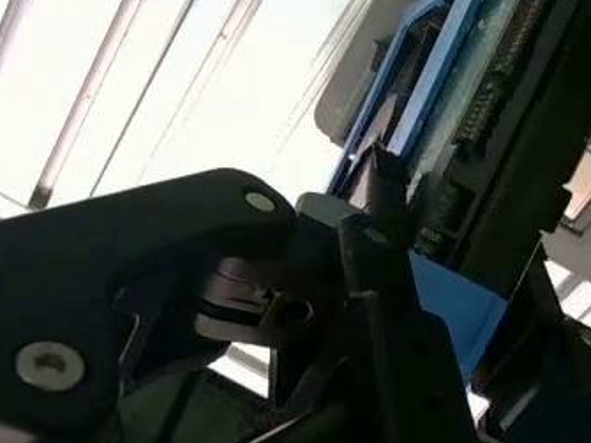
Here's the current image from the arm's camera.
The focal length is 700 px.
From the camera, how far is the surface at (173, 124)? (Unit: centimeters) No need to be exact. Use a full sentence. The camera sees the surface at (173, 124) at a depth of 34 centimetres.
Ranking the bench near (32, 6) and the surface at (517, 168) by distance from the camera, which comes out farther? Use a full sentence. Of the bench near (32, 6) and the surface at (517, 168), the camera is farther from the bench near (32, 6).
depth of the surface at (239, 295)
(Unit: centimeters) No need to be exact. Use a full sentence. The depth at the surface at (239, 295) is 11 centimetres.
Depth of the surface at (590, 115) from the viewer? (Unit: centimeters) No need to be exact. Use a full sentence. The distance between the camera and the surface at (590, 115) comes out to 12 centimetres.
